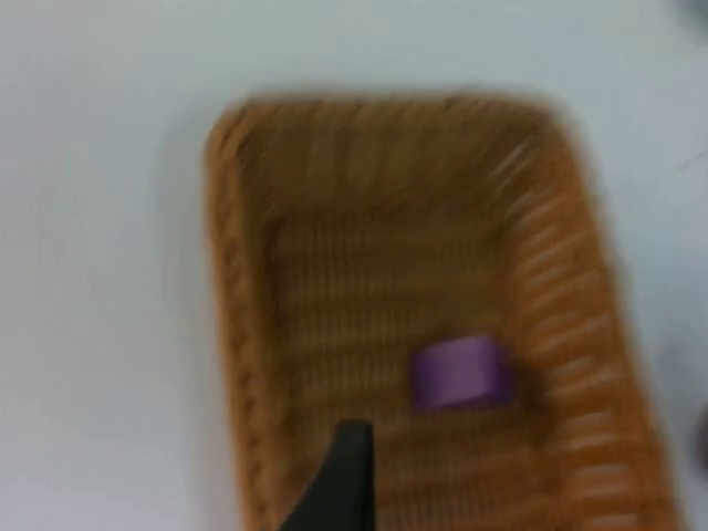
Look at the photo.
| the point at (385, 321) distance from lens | 412 mm |
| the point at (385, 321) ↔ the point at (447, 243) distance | 71 mm |
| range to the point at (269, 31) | 476 mm |
